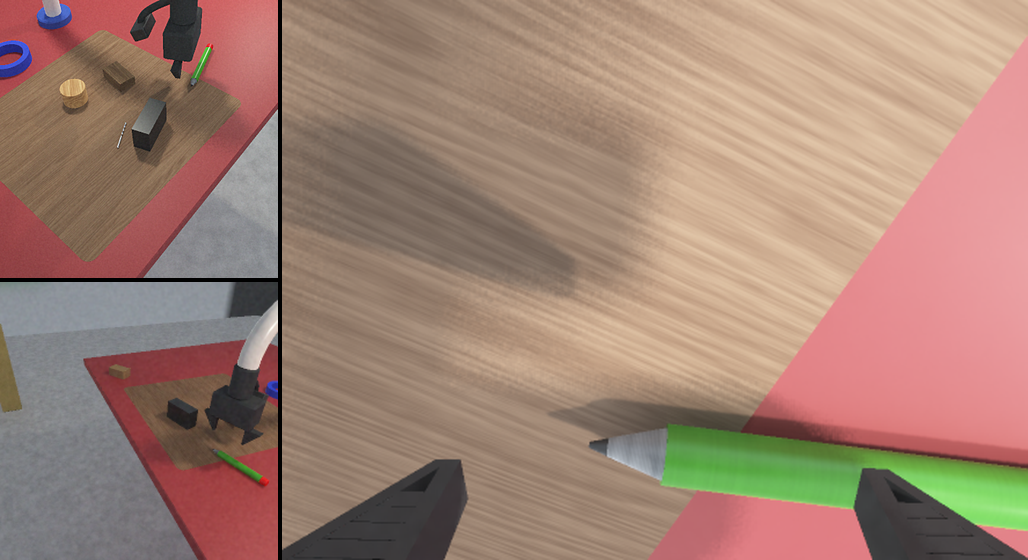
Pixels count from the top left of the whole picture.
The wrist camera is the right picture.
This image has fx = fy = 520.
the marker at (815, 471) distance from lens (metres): 0.131
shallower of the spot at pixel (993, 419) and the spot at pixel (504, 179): spot at pixel (504, 179)
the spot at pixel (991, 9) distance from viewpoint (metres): 0.097
